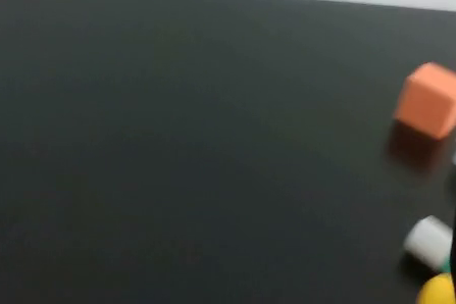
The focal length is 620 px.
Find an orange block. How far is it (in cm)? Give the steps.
Location: (435, 98)
Endpoints: (419, 129), (447, 69)
Size in pixels = √((447 − 419)² + (129 − 69)²) = 66 px
Real size ≈ 5.0 cm
Distance = focal length × real size / size in pixels = 620 × 5.0 / 66 = 47.0 cm
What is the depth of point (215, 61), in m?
0.480
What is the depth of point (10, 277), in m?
0.273
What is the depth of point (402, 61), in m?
0.551
